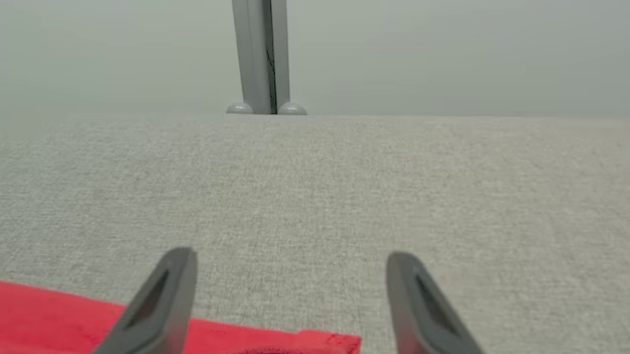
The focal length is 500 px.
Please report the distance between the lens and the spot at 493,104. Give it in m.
0.636m
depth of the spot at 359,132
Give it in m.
0.338m
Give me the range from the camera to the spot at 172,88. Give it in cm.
66.3cm
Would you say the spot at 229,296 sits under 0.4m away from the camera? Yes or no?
yes
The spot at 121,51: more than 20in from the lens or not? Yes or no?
yes
